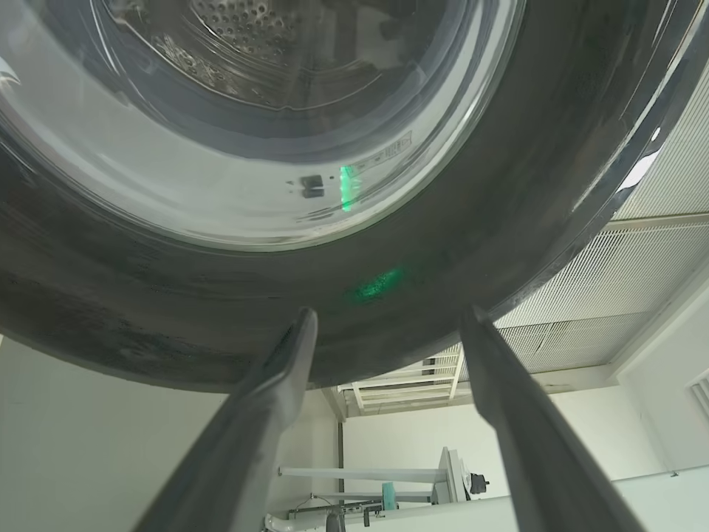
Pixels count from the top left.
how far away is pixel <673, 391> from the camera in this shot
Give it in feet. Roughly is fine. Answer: approx. 6 ft
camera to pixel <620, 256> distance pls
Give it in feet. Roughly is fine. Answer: approx. 5 ft
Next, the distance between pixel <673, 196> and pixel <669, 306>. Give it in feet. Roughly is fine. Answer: approx. 3 ft
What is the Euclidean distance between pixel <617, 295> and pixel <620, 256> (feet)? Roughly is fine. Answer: approx. 1 ft
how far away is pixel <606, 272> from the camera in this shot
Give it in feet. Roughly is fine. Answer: approx. 6 ft
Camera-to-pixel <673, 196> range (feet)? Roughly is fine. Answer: approx. 4 ft
